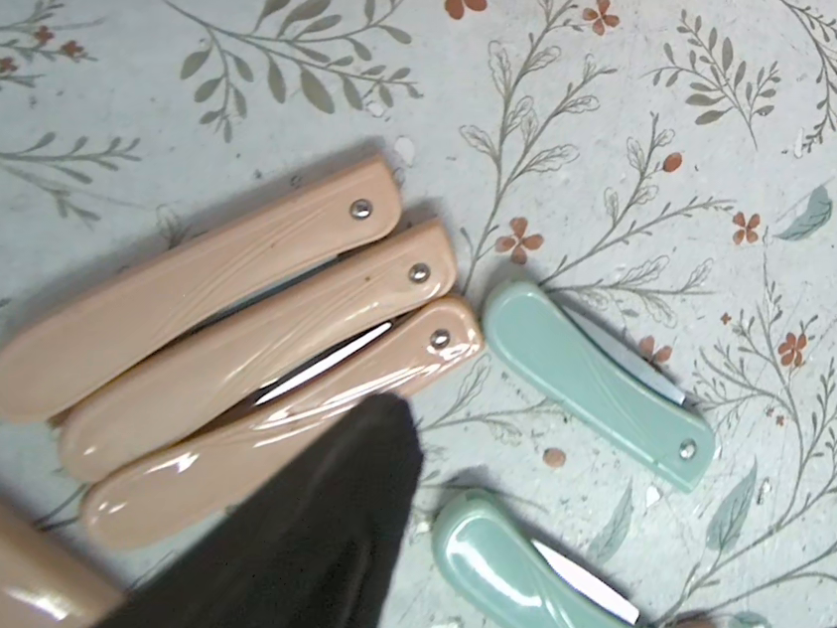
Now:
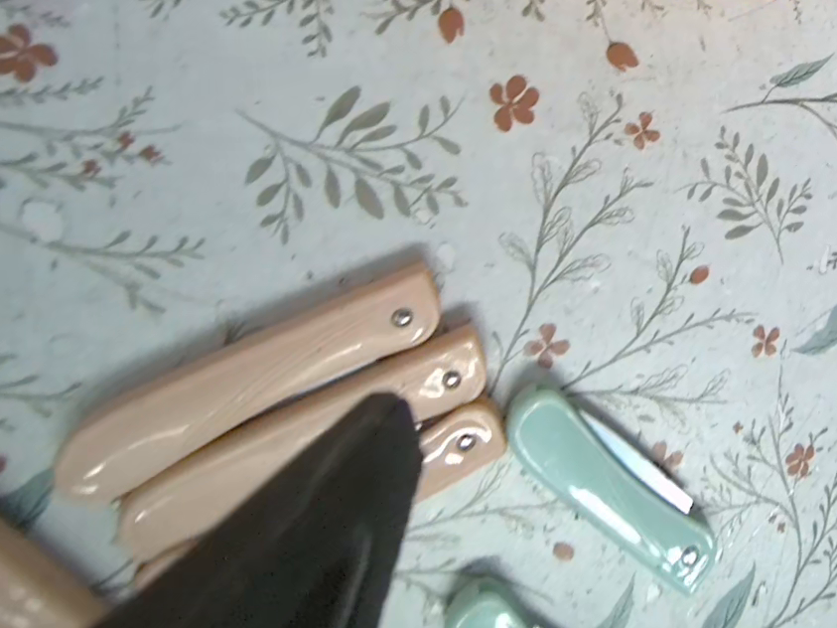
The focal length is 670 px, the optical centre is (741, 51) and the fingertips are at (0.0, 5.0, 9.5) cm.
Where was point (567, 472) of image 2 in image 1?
[552, 370]
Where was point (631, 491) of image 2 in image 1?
[623, 387]
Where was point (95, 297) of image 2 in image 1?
[20, 205]
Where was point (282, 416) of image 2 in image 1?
[237, 320]
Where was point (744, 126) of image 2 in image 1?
[704, 9]
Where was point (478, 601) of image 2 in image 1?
[467, 514]
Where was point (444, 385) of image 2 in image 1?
[412, 279]
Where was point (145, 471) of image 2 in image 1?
[86, 385]
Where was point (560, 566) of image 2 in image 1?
[552, 473]
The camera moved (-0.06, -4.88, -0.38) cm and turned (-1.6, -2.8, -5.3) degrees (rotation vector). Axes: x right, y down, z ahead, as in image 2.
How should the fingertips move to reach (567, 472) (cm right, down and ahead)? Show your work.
Same point in image 1: (552, 370)
Lens distortion: small
Without the rotation = (552, 370) rotated by (1.6, 2.8, 5.3) degrees = (562, 327)
Disparity in y = 327 − 472 = -145 px
Pixels from centre = 327 − 51 = 276 px
Depth = (focal length × move down − pixels from centre × move ahead) / disparity = (670 × (-4.88) − 276 × (-0.38)) / (-145) = (-3269.6 − (-104.88)) / (-145) = -3164.72 / (-145) = 21.8 cm
Right of the camera ≈ -5.6 cm
Down from the camera ≈ 12.9 cm
From the fingertips = (right, down, depth) − fingertips = (-5.6, 12.9, 21.8) − (0.0, 5.0, 9.5) = (-5.6, 7.9, 12.3) cm
Between the fingers? no
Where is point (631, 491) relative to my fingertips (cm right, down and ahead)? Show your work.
Same point in image 1: (623, 387)
Lens distortion: small
Without the rotation = (623, 387) rotated by (1.6, 2.8, 5.3) degrees = (629, 351)
Disparity in y = 351 − 491 = -140 px
Pixels from centre = 351 − 51 = 300 px
Depth = (focal length × move down − pixels from centre × move ahead) / disparity = (670 × (-4.88) − 300 × (-0.38)) / (-140) = (-3269.6 − (-114)) / (-140) = -3155.6 / (-140) = 22.5 cm
Right of the camera ≈ -3.6 cm
Down from the camera ≈ 13.8 cm
From the fingertips = (right, down, depth) − fingertips = (-3.6, 13.8, 22.5) − (0.0, 5.0, 9.5) = (-3.6, 8.8, 13.0) cm
Between the fingers? no
